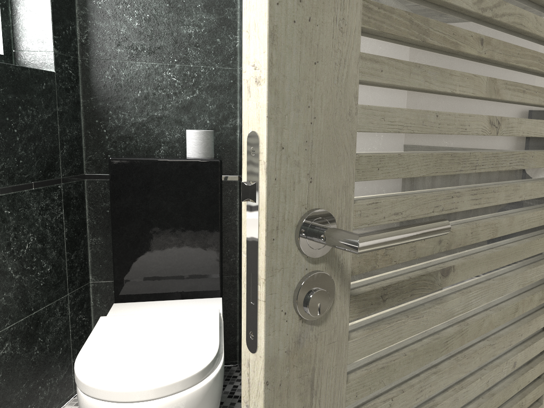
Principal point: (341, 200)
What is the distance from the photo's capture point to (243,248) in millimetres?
568

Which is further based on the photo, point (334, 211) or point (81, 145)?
point (81, 145)

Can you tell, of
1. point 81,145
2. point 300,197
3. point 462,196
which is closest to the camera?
point 300,197

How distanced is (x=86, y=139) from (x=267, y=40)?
6.91 feet

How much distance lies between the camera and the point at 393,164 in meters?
0.67

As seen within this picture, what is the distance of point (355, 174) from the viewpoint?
24.3 inches

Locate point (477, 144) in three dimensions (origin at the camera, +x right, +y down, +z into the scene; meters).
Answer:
(0.25, -0.10, 0.85)

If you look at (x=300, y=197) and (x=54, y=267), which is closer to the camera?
(x=300, y=197)

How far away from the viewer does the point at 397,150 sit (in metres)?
0.70

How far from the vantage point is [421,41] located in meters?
0.67

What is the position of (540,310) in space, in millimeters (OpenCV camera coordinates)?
(491, 272, 1147)

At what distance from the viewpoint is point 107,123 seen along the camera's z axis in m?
2.26

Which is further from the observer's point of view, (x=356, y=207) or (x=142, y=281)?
(x=142, y=281)

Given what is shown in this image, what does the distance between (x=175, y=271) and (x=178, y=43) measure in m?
1.11

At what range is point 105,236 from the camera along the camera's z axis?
234 centimetres

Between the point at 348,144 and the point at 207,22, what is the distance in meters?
2.00

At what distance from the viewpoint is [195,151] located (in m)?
2.21

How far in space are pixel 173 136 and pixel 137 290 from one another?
77 cm

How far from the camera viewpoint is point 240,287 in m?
2.50

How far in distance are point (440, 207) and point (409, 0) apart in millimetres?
320

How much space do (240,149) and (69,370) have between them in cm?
134

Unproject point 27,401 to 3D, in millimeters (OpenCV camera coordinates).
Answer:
(-1323, 849, 1957)

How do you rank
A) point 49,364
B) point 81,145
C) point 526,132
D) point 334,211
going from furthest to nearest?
1. point 81,145
2. point 49,364
3. point 526,132
4. point 334,211
